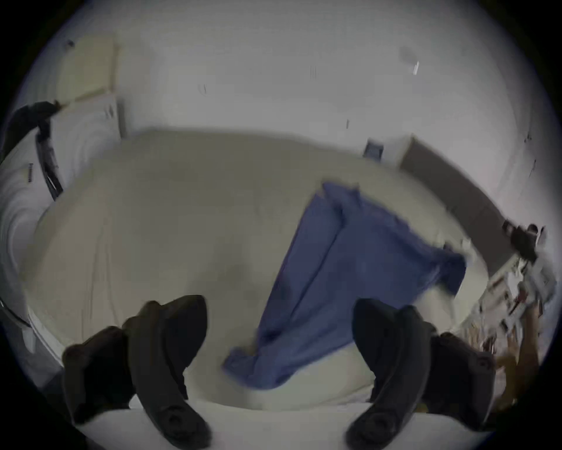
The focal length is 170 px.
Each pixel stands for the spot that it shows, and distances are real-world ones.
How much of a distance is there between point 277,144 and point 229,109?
0.445 metres

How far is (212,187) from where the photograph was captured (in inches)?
15.09

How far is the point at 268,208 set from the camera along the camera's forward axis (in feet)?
1.226

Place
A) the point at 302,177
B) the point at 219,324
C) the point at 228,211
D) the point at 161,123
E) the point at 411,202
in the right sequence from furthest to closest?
the point at 161,123 → the point at 411,202 → the point at 302,177 → the point at 228,211 → the point at 219,324

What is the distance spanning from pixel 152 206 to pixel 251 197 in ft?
0.773

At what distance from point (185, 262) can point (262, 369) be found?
199mm

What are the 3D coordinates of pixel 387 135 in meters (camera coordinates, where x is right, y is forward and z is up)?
(0.841, 1.008, 0.713)

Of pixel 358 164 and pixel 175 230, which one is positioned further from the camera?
pixel 358 164

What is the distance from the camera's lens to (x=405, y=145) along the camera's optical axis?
1.036 meters

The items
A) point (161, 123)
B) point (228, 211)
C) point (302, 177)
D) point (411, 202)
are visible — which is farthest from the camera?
point (161, 123)

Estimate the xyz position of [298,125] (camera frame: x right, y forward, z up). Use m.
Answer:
(0.111, 0.954, 0.649)

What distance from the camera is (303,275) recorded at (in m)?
0.276

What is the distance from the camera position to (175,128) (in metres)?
0.713

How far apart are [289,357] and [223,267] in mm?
170

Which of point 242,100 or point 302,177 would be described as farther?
point 242,100

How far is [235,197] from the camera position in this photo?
376mm

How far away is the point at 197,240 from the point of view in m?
0.274

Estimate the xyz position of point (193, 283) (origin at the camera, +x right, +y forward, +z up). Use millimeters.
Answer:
(-134, 222, -89)

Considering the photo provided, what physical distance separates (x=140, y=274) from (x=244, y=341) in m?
0.196

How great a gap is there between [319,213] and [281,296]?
0.760 feet

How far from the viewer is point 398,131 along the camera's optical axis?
3.216 ft

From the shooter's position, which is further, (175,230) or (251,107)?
(251,107)

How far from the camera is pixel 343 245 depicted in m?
0.344
